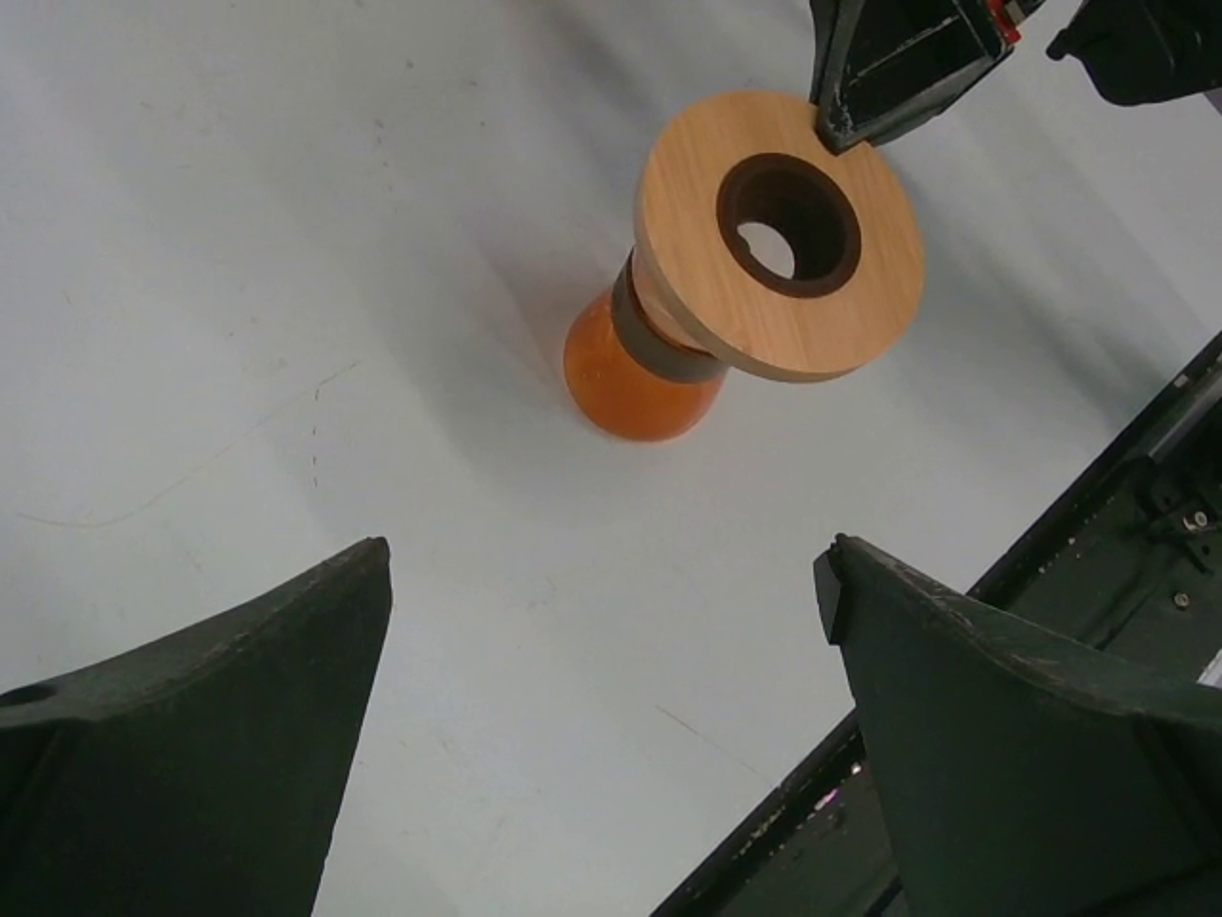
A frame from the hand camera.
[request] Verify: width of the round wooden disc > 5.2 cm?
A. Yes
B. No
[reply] A
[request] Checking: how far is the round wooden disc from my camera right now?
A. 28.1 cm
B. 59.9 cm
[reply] A
